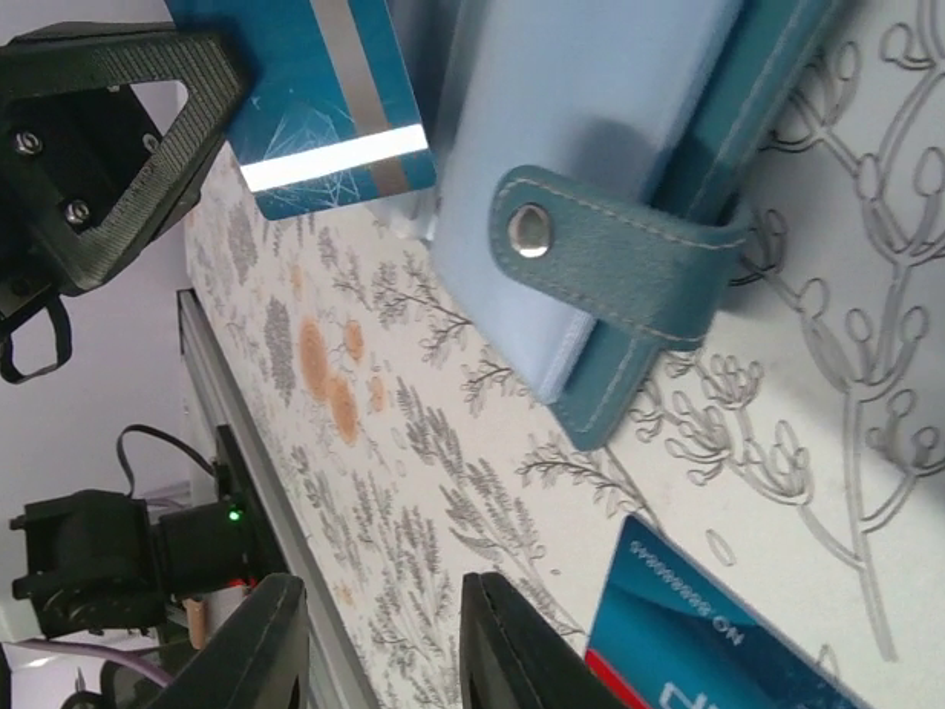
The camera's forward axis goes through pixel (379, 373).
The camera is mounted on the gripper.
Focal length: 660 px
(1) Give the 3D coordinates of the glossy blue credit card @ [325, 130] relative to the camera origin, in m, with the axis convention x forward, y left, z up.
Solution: [0.162, 0.013, 0.060]
